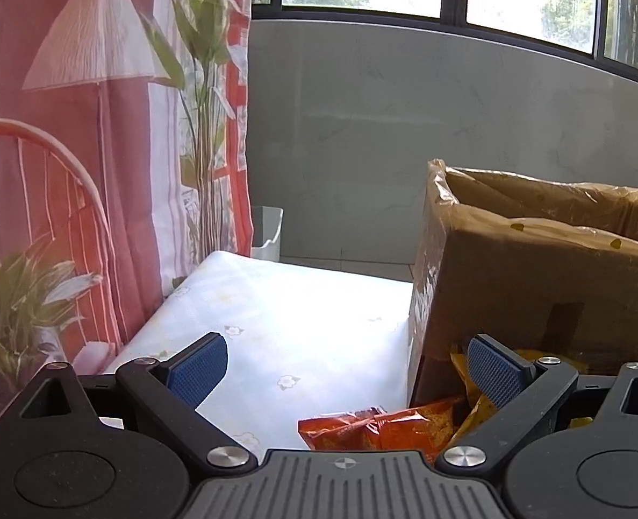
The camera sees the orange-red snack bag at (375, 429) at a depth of 26.6 cm.
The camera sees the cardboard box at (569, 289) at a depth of 27.2 cm.
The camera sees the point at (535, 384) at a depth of 8.3 cm.
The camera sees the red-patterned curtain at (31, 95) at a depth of 27.9 cm.
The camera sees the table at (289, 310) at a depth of 55.6 cm.
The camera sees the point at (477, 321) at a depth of 30.2 cm.
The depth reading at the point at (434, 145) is 151.7 cm.
